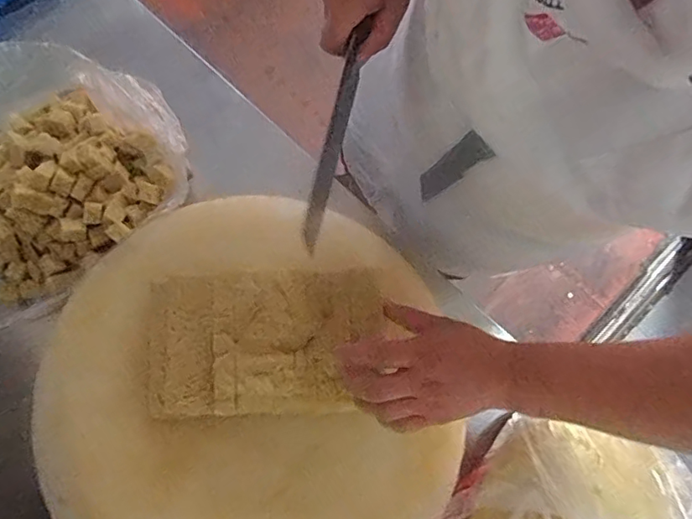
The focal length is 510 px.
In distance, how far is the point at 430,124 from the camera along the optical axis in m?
0.55

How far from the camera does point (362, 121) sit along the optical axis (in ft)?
2.31

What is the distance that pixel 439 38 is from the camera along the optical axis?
14.87 inches

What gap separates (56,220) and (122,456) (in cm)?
28.1

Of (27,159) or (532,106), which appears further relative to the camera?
(27,159)

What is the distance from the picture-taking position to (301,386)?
1.687ft

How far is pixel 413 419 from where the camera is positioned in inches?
18.37

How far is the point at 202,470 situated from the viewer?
21.59 inches

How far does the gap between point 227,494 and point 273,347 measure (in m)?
0.17

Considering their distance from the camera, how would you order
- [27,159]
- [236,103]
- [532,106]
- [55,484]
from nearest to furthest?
[532,106]
[55,484]
[27,159]
[236,103]

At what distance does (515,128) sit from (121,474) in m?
0.52

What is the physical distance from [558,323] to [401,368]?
115.5cm

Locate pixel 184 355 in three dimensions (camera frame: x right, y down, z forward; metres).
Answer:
(-0.171, 0.102, 0.530)

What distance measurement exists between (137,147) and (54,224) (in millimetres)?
136

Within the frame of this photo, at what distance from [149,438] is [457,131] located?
459mm

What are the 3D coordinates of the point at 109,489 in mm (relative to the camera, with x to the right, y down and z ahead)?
(-252, 245, 527)

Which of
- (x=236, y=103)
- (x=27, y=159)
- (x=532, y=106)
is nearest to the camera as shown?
(x=532, y=106)

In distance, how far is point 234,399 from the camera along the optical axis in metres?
0.51

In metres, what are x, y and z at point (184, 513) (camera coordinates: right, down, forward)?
(-0.173, 0.271, 0.533)

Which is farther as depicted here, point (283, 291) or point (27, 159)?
point (27, 159)

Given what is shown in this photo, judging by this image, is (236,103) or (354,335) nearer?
(354,335)

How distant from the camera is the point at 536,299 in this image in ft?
4.88

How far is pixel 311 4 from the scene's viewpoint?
163.0 centimetres
